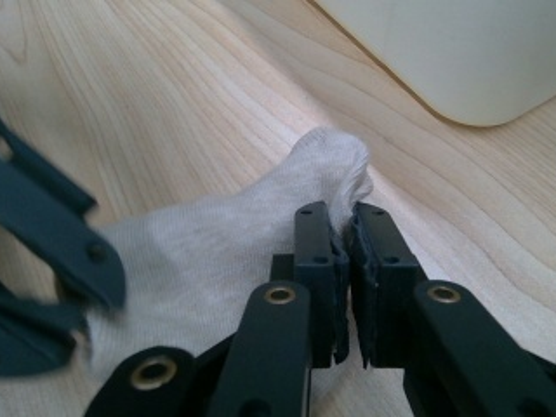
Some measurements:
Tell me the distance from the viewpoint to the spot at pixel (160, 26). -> Approximately 197 mm
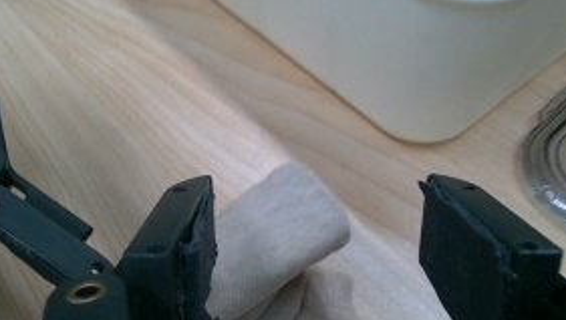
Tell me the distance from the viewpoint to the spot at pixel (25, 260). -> Approximately 102 mm
